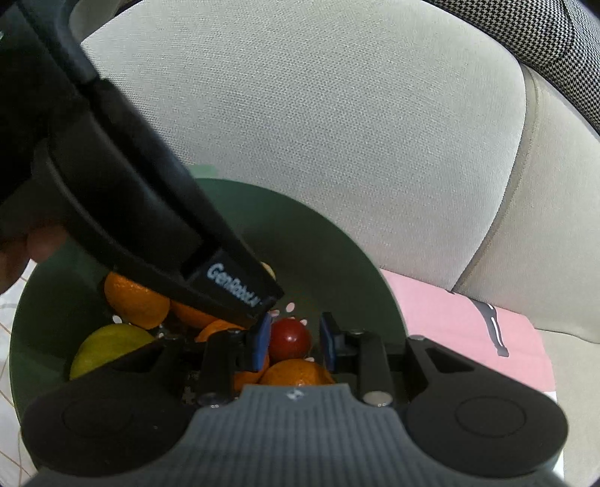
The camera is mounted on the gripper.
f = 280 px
Prompt: hey which is further back, the yellow-green fruit @ 108,348 or point 436,39
Response: Point 436,39.

Prompt: hey which is further back, the red cherry tomato @ 289,339 or the orange @ 296,373
Response: The red cherry tomato.

Prompt: hey which is further back, point 229,141 or point 268,378
Response: Point 229,141.

